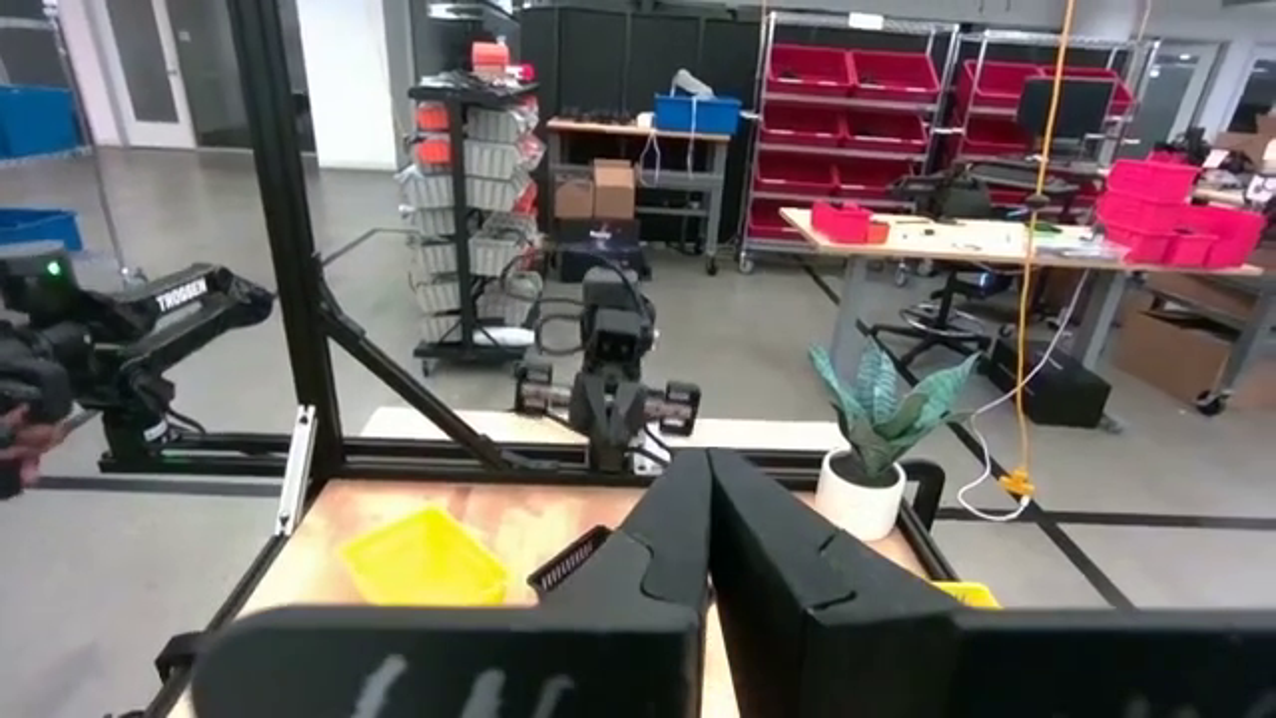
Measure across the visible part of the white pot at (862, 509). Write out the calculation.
Physical size ≈ 9.4 cm
Opposite edges: (818, 483), (898, 507)
Apparent size = sqrt((898 - 818)^2 + (507 - 483)^2) = 84 px
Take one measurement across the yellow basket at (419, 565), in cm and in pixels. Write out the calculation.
Physical size ≈ 14.4 cm
Opposite edges: (341, 556), (493, 556)
Apparent size = 493 - 341 = 152 px
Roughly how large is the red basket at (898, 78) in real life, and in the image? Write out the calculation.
Physical size ≈ 52.0 cm
Opposite edges: (855, 75), (939, 78)
Apparent size = sqrt((939 - 855)^2 + (78 - 75)^2) = 84 px
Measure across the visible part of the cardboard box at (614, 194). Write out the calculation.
Physical size ≈ 34.7 cm
Opposite edges: (614, 160), (614, 218)
Apparent size = 218 - 160 = 58 px
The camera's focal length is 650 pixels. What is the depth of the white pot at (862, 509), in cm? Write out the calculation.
Distance from the camera = focal length * physical size / apparent size = 650 * 9.4 / 84 = 72.7 cm
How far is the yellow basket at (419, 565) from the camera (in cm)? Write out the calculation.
Distance from the camera = focal length * physical size / apparent size = 650 * 14.4 / 152 = 61.6 cm
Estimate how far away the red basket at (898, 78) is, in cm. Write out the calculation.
Distance from the camera = focal length * physical size / apparent size = 650 * 52.0 / 84 = 402.4 cm
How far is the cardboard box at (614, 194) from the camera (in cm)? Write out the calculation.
Distance from the camera = focal length * physical size / apparent size = 650 * 34.7 / 58 = 388.9 cm
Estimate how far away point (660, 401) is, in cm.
64.0
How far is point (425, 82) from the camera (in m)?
2.404
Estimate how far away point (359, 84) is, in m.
5.235
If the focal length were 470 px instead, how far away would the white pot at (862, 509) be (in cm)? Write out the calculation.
Distance from the camera = focal length * physical size / apparent size = 470 * 9.4 / 84 = 52.6 cm
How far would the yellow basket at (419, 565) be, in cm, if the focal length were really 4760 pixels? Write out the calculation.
Distance from the camera = focal length * physical size / apparent size = 4760 * 14.4 / 152 = 450.9 cm
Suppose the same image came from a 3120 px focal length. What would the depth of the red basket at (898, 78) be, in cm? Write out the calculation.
Distance from the camera = focal length * physical size / apparent size = 3120 * 52.0 / 84 = 1931.4 cm
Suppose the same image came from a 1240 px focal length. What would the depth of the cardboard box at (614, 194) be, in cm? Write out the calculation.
Distance from the camera = focal length * physical size / apparent size = 1240 * 34.7 / 58 = 741.9 cm
